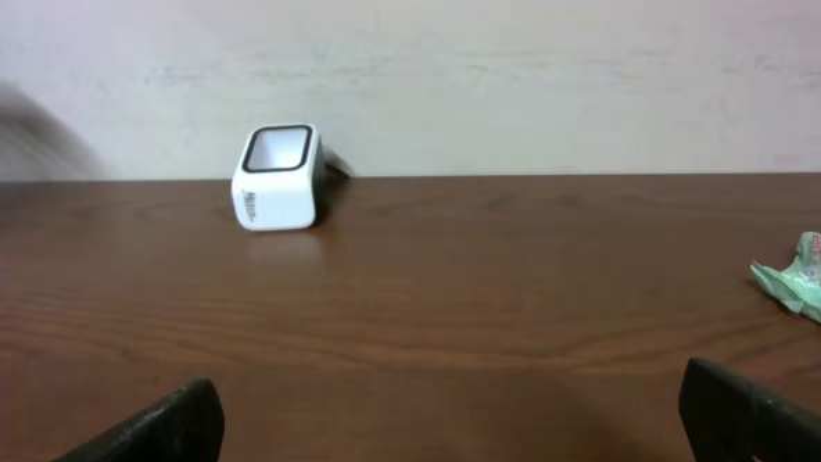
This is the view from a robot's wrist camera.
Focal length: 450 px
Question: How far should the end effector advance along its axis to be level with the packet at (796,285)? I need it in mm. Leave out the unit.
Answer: 224

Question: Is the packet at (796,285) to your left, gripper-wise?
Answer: no

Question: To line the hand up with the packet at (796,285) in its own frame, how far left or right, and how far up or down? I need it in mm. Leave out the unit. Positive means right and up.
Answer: (268, -95)

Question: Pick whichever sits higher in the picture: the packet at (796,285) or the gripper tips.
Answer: the packet at (796,285)

